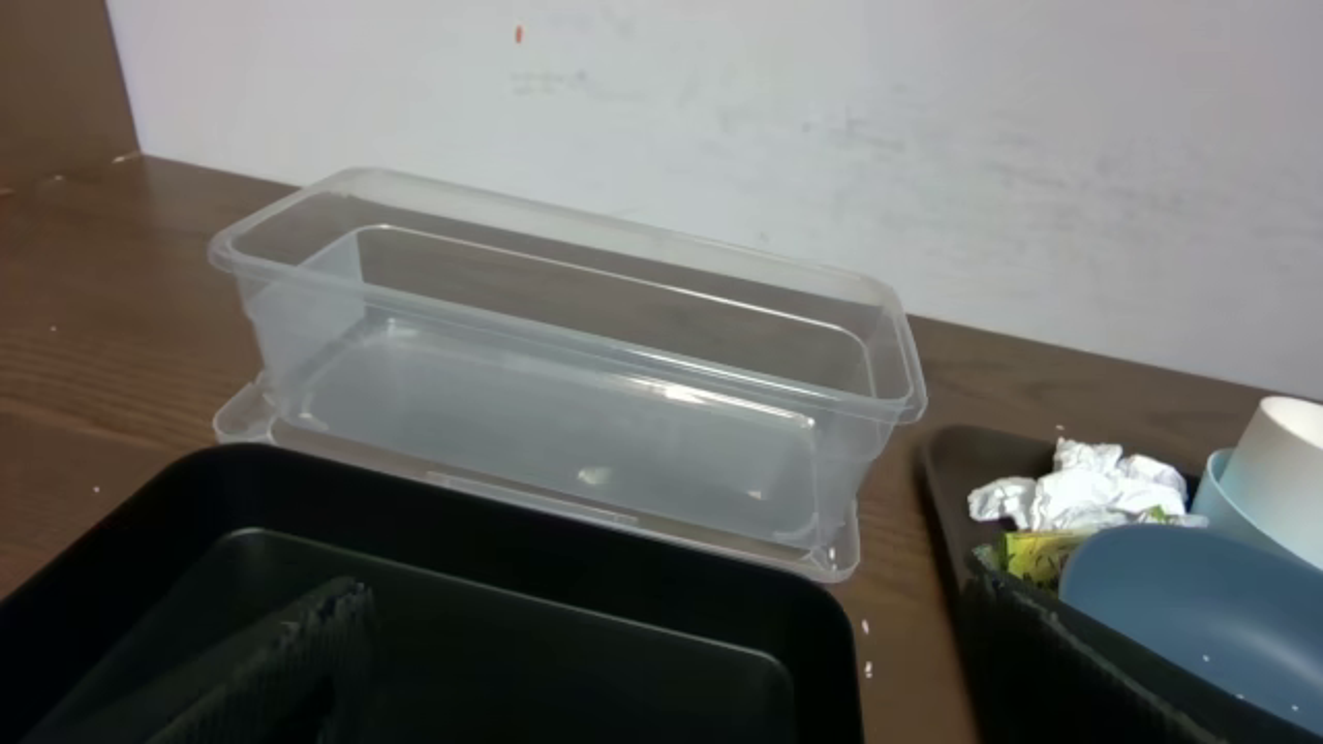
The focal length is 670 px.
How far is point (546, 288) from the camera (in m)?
0.41
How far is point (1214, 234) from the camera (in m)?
0.55
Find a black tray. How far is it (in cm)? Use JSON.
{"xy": [517, 600], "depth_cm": 28.3}
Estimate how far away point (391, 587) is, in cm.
27.7
